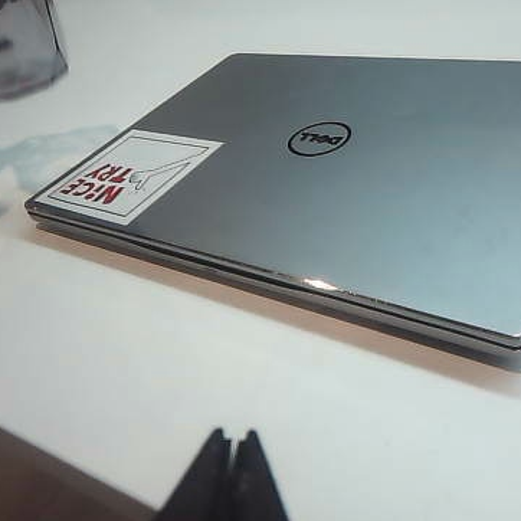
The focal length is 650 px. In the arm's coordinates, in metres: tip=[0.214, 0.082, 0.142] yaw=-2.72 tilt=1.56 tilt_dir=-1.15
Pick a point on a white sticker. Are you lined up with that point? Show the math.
White sticker: at (143, 164)
Where the gripper would land if lowered straight down: below the image
Offset right in the image ~ -0.122 m
Offset up in the image ~ 0.314 m
Image right, in the arm's axes = (cos(yaw), sin(yaw)) = (cos(-2.72), sin(-2.72)) = (-0.912, -0.409)
Image up, in the arm's axes = (-sin(yaw), cos(yaw)) = (0.409, -0.912)
Move = offset right * image right + offset up * image up = -0.122 * (-0.912, -0.409) + 0.314 * (0.409, -0.912) = (0.240, -0.236) m
New position = tip + move = (0.214, 0.082) + (0.240, -0.236) = (0.454, -0.154) m
Distance to move = sqrt(0.240**2 + (-0.236)**2) = 0.337 m
Lined up (within 0.02 m)? 0.337 >= 0.02, so no
